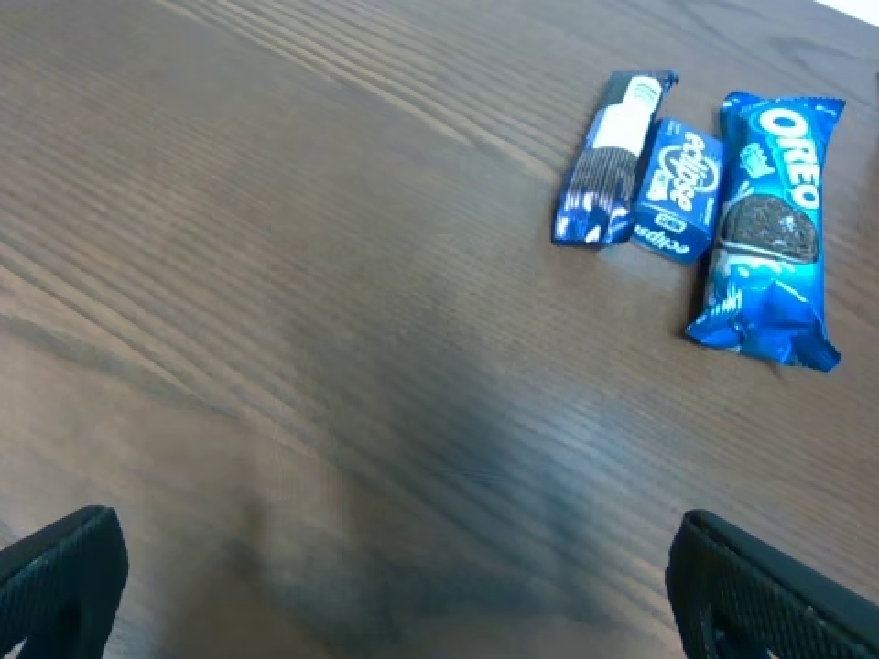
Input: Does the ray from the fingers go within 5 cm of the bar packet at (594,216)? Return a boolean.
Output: false
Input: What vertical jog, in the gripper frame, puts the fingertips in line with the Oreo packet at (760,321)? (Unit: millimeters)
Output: 26 mm down
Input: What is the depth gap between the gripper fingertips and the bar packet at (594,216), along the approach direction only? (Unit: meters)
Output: approximately 0.183 m
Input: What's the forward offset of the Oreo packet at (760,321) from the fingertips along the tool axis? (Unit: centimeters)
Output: approximately 13.8 cm
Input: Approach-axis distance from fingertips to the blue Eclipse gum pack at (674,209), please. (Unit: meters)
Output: approximately 0.192 m
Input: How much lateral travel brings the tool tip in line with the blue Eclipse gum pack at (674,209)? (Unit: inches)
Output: 5.0 in to the right
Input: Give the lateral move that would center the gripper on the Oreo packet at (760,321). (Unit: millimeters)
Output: 144 mm to the right
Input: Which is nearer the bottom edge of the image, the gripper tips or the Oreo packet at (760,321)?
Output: the gripper tips
